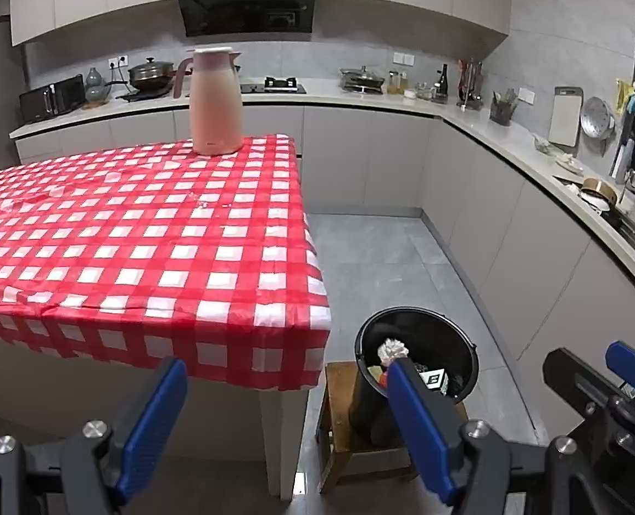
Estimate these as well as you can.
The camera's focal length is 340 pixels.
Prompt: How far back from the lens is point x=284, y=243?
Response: About 46.3 cm

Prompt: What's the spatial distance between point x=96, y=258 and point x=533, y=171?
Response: About 146.4 cm

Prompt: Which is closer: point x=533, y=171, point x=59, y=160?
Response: Point x=59, y=160

